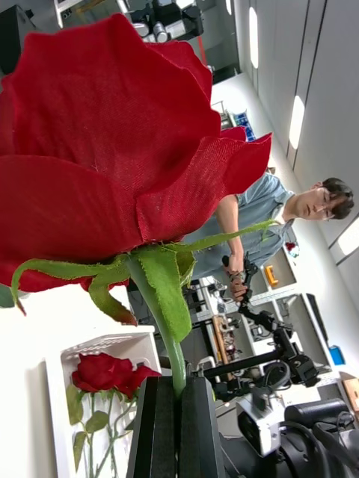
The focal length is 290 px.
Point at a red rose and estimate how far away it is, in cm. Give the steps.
Location: (102, 370)
Edges: (100, 353), (103, 389)
Size in the image = √((103 - 100)² + (389 - 353)²) = 36 px
Real size ≈ 6.3 cm
Depth = focal length × real size / size in the image = 290 × 6.3 / 36 = 50.8 cm
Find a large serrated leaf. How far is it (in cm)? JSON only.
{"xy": [75, 407], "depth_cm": 50.3}
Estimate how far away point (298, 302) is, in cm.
517.1
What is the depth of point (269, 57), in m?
4.996
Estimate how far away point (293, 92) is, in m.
4.660
